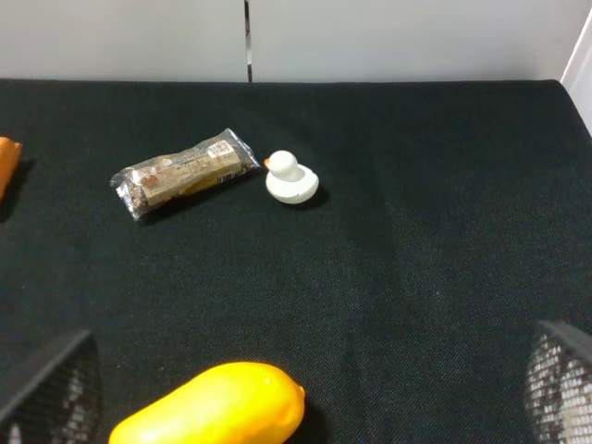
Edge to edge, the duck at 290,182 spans 5.4 cm.
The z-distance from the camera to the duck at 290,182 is 51.8 cm.
